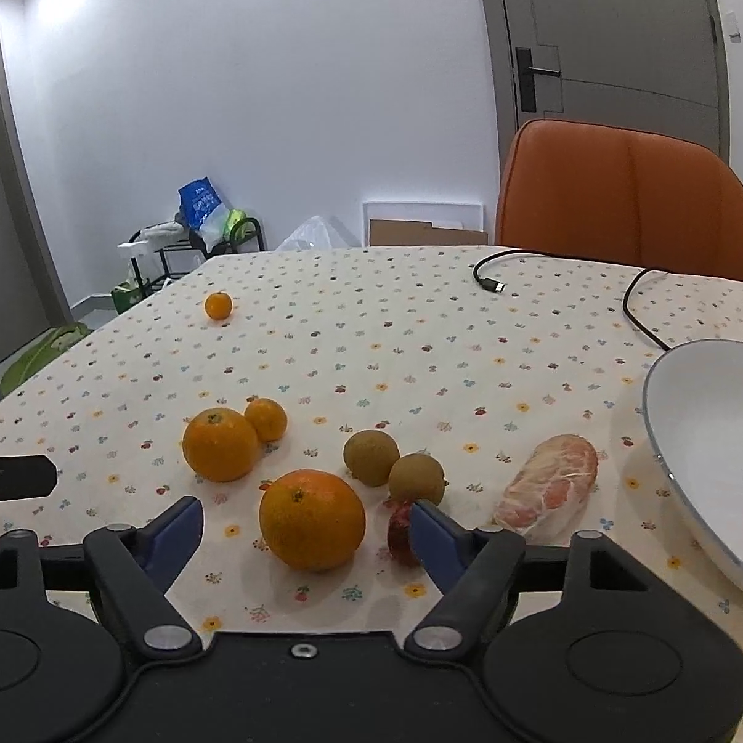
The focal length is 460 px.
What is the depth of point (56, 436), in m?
0.284
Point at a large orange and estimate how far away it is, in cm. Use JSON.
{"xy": [311, 520], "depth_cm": 16.3}
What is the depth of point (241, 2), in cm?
127.3
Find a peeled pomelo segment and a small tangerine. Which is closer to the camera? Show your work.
Peeled pomelo segment: pixel (547, 486), depth ≈ 16.8 cm
Small tangerine: pixel (267, 418), depth ≈ 24.0 cm
Depths: 16.8 < 24.0
Closer to the camera: peeled pomelo segment
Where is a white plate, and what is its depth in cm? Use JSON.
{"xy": [686, 432], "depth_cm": 17.6}
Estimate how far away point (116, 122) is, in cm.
179.5
